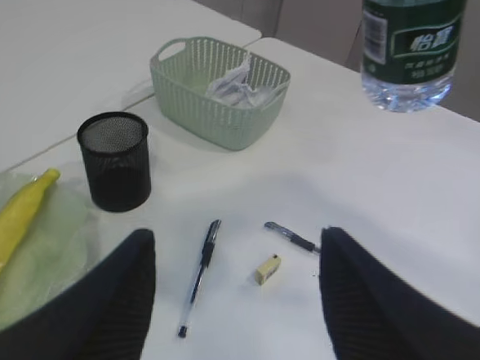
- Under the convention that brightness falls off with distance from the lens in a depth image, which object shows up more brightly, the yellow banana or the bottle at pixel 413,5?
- the bottle
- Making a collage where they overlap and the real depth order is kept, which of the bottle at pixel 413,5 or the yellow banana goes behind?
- the yellow banana
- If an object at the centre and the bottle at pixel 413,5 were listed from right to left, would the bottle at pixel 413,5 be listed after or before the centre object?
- before
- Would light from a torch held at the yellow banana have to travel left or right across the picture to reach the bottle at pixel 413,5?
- right
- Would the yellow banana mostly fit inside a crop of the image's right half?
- no
